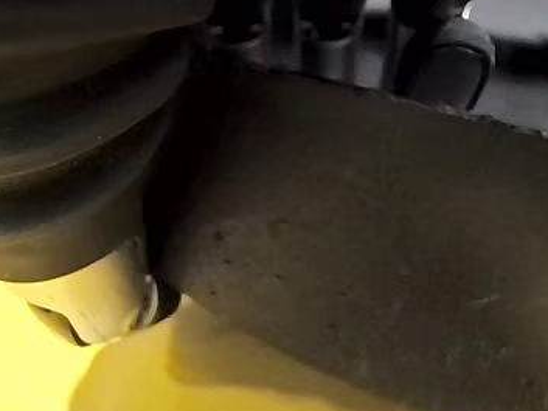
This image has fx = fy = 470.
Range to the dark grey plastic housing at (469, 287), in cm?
9.0 centimeters
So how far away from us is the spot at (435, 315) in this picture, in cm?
9.3 centimeters
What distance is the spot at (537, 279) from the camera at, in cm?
8.7 centimeters
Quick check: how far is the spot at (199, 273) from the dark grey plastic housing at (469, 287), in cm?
5.1 centimeters
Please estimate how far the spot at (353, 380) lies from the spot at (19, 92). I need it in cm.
8.4 centimeters
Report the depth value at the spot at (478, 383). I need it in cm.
9.6 centimeters
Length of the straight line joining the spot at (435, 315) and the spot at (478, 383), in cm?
1.6 centimeters
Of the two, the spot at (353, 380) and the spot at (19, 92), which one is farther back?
the spot at (353, 380)
